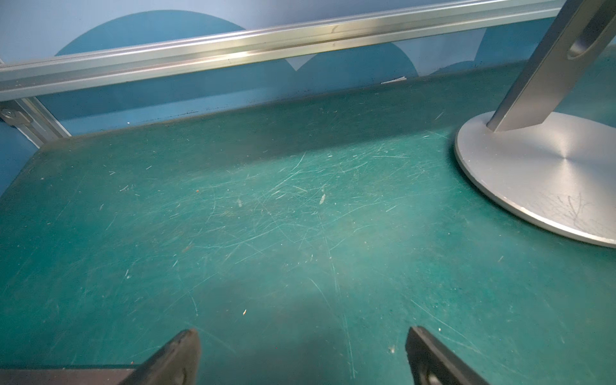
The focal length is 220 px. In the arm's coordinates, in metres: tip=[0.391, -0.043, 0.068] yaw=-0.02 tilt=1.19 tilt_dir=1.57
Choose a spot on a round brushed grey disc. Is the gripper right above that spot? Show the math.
Round brushed grey disc: at (544, 169)
Going straight down, the gripper lands at: (310, 351)
Offset right in the image ≈ 0.232 m
Offset up in the image ≈ 0.138 m
Image right, in the arm's axes = (cos(yaw), sin(yaw)) = (cos(-0.02), sin(-0.02)) = (1.000, -0.020)
Image up, in the arm's axes = (-sin(yaw), cos(yaw)) = (0.020, 1.000)
Move = offset right × image right + offset up × image up = 0.232 × (1.000, -0.020) + 0.138 × (0.020, 1.000) = (0.235, 0.133) m
Target = tip + move = (0.391, -0.043) + (0.235, 0.133) = (0.626, 0.090) m
Length of the move = √(0.235² + 0.133²) = 0.270 m
Lined up (within 0.02 m)? 0.270 ≥ 0.02, so no
